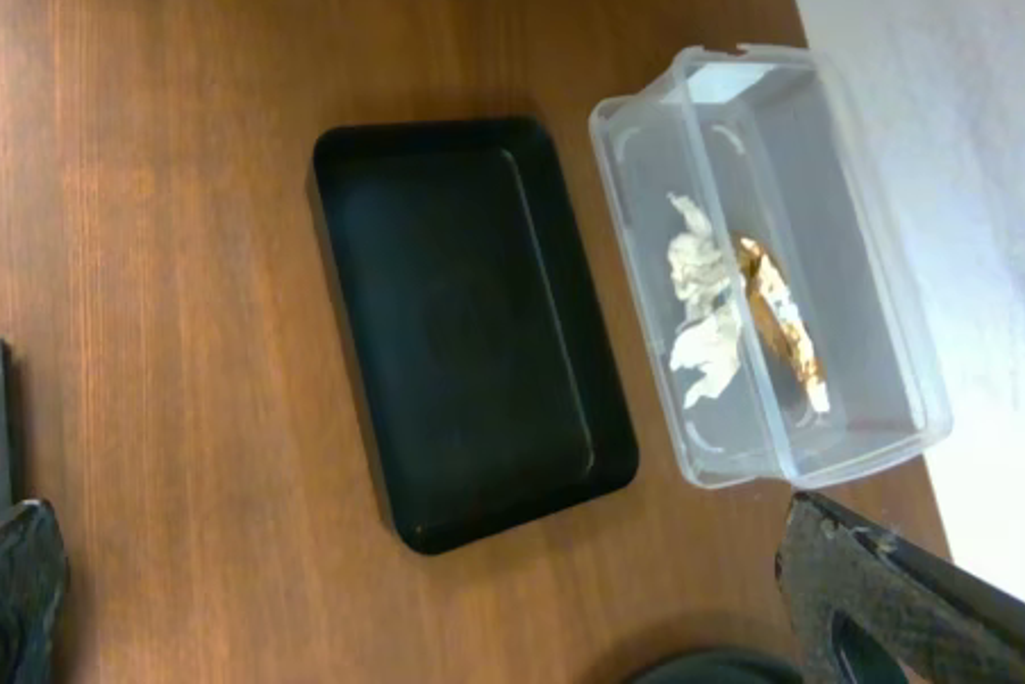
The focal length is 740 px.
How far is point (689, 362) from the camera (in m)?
0.574
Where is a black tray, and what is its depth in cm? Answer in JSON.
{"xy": [501, 432], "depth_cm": 51.6}
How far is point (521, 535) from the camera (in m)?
0.505
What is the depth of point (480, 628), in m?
0.477
